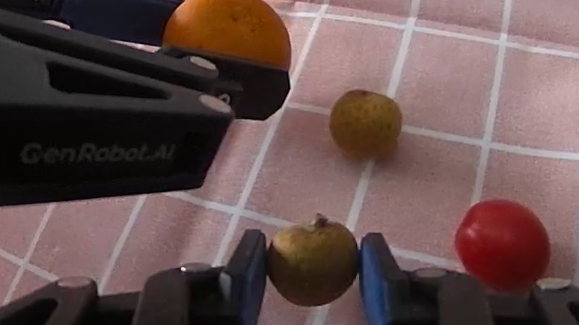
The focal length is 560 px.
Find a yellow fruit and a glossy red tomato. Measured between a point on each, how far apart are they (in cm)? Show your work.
Yellow fruit: at (366, 120), depth ≈ 17.8 cm
Glossy red tomato: at (503, 245), depth ≈ 14.7 cm
Difference across the image ≈ 5.0 cm
Depth difference = 17.8 - 14.7 = 3.1 cm
Total distance = √(difference across the image² + depth difference²) = √(5.0² + 3.1²) = 5.9 cm
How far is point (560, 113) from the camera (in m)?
0.190
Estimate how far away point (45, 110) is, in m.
0.073
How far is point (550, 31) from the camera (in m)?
0.212
